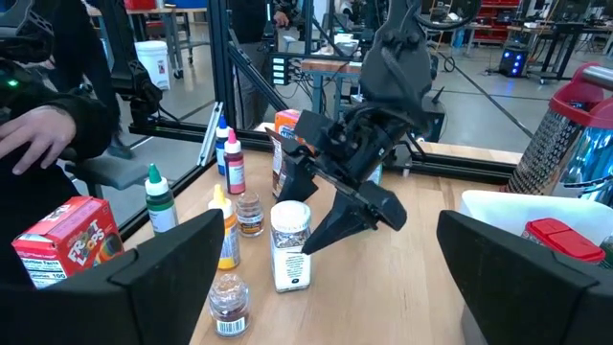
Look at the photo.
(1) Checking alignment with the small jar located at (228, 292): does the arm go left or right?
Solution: left
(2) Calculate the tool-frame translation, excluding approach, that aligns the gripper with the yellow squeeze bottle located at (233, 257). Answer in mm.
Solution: left by 104 millimeters; down by 190 millimeters
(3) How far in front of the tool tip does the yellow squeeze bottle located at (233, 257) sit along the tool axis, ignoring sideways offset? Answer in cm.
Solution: 24.0 centimeters
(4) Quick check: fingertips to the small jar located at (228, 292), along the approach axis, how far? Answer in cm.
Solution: 14.9 centimeters
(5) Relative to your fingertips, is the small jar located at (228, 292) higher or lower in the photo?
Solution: lower
